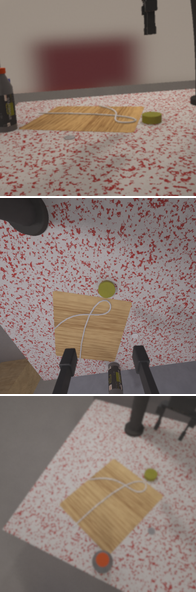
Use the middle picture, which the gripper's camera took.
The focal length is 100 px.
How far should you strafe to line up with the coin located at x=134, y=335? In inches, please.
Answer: 4.6 to the right
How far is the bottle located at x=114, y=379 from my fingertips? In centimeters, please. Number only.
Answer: 37.9
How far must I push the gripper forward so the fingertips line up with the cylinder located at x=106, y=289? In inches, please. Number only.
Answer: 7.7
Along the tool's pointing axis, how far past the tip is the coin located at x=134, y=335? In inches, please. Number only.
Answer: 8.2
